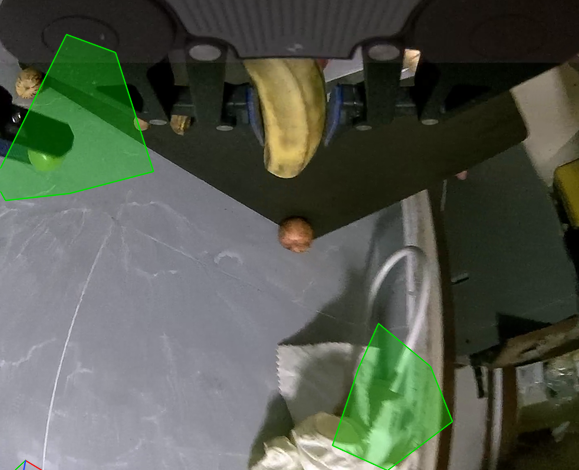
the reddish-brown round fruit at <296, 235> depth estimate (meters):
0.554
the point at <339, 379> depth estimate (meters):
0.486
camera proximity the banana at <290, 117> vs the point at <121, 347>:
banana at <290, 117>
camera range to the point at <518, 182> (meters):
0.895
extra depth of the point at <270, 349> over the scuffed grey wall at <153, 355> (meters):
0.128
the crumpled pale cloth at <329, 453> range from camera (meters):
0.337
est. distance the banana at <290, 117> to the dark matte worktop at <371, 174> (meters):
0.363
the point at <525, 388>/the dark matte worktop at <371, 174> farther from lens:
point at <525, 388>
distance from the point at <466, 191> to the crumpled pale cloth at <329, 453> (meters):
1.120
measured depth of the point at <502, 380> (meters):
1.241
